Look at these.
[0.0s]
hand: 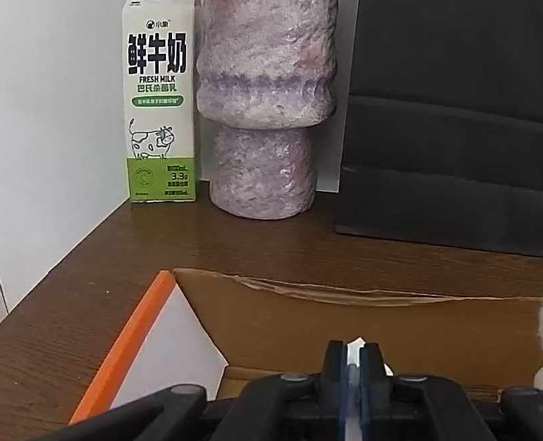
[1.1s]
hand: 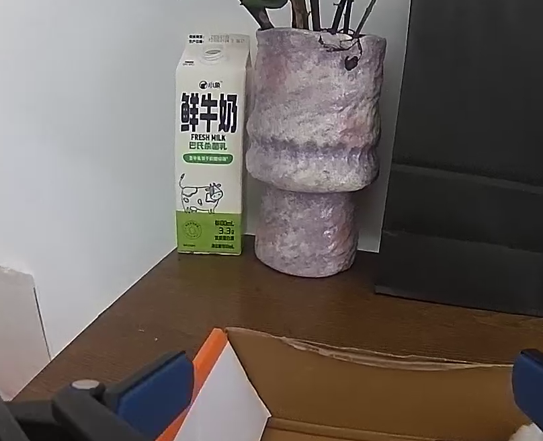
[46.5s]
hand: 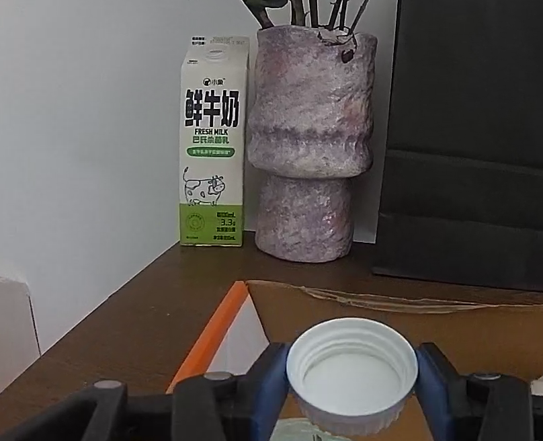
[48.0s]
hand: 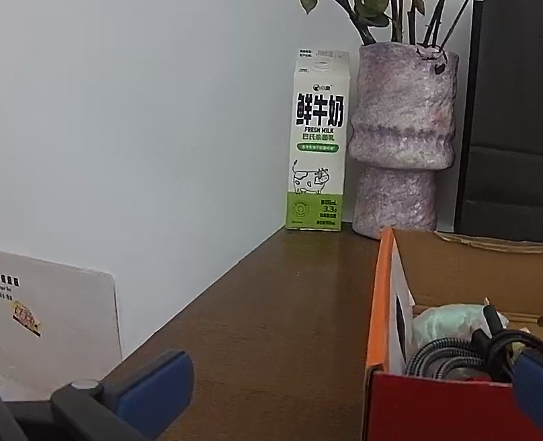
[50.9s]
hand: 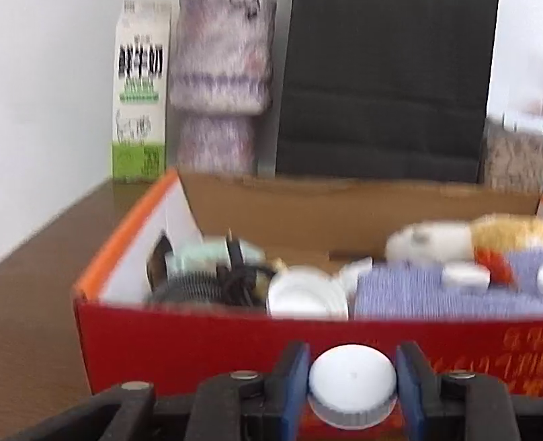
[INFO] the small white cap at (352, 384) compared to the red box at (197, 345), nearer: The small white cap
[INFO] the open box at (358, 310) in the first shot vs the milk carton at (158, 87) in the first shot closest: The open box
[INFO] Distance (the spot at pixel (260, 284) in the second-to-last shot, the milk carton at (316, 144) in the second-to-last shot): 23 centimeters
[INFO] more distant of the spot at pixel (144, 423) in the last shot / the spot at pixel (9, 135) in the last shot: The spot at pixel (9, 135) in the last shot
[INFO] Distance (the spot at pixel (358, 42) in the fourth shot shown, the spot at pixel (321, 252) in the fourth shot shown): 31 centimeters
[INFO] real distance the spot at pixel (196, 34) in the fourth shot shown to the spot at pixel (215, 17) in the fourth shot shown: 4 centimeters
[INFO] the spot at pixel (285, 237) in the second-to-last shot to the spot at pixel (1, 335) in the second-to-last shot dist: 83 centimeters
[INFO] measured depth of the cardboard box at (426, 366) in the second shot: 26 centimeters
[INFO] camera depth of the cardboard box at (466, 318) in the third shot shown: 29 centimeters
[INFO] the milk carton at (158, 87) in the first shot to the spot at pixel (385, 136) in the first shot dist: 22 centimeters
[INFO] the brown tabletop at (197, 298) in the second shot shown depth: 46 centimeters
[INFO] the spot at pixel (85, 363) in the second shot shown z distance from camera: 36 centimeters
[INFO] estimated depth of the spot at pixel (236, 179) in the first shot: 48 centimeters
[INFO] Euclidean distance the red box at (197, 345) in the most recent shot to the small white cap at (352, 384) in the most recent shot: 9 centimeters
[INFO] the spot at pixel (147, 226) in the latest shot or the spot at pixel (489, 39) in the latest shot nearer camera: The spot at pixel (147, 226) in the latest shot
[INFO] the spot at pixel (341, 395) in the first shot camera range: 10 centimeters
